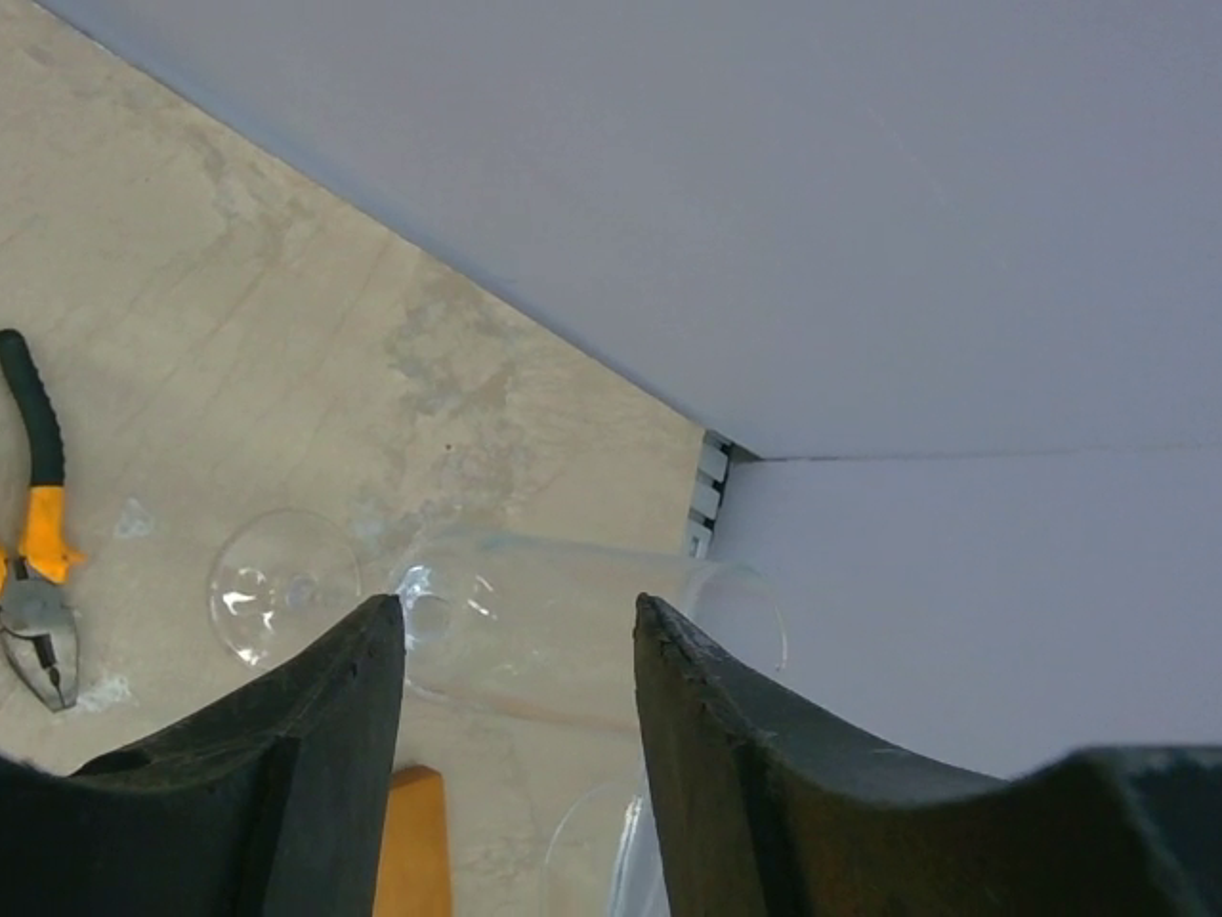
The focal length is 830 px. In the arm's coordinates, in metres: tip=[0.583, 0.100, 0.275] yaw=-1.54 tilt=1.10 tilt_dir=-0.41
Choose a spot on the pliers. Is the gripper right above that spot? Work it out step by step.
Pliers: at (12, 583)
Spot straight below the gripper: (130, 589)
Error right in the picture ≈ -0.044 m
Error up in the picture ≈ 0.002 m
Picture right, in the arm's axes = (cos(yaw), sin(yaw)) = (cos(-1.54), sin(-1.54)) = (0.031, -1.000)
Picture up, in the arm's axes = (-sin(yaw), cos(yaw)) = (1.000, 0.031)
Move = error right · picture right + error up · picture up = -0.044 · (0.031, -1.000) + 0.002 · (1.000, 0.031) = (0.001, 0.044) m
New position = tip + move = (0.583, 0.100) + (0.001, 0.044) = (0.584, 0.144) m
Length of the move = √(0.001² + 0.044²) = 0.044 m
Lined up (within 0.02 m)? 0.044 ≥ 0.02, so no
